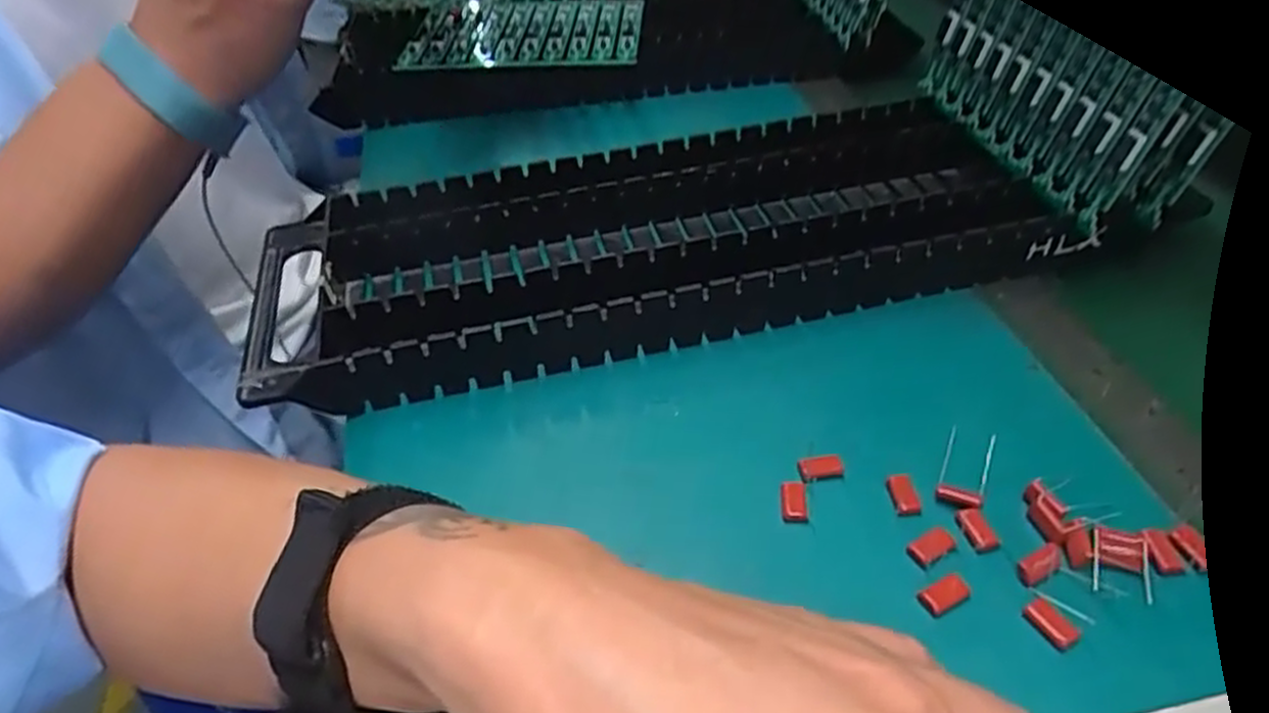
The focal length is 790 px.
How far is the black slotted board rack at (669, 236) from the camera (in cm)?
41.4
